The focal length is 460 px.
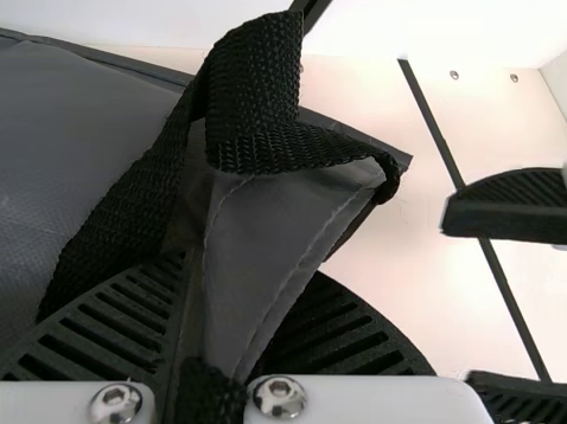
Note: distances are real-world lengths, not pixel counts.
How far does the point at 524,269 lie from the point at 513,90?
0.929 ft

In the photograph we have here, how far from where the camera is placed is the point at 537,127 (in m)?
0.672

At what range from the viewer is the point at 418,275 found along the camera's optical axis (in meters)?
0.453

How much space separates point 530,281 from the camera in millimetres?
534

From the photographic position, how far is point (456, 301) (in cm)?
46.4

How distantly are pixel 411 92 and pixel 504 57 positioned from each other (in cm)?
20.3

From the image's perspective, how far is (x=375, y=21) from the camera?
48.9 cm

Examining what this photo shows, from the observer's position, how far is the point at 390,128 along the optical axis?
51.8cm

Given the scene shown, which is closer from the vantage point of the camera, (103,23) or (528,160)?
(103,23)

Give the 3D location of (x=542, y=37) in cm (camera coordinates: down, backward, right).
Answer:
(-23.6, -64.5, 35.0)

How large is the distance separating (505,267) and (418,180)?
139 mm

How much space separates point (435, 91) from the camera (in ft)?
1.919

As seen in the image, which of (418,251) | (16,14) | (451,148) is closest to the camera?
(16,14)

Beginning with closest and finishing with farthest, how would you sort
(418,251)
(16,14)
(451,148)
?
(16,14) → (418,251) → (451,148)

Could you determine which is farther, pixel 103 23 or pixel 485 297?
pixel 485 297

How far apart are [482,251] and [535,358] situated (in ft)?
0.395

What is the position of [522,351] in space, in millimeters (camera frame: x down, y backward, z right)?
(143, -484, 245)

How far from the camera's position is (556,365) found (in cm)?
50.1

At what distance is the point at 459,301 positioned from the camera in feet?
1.533

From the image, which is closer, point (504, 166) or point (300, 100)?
point (300, 100)

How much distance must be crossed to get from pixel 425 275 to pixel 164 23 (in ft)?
1.099

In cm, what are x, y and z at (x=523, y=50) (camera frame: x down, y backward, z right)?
(-22.6, -66.4, 33.4)

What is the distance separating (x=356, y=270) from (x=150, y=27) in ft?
0.915
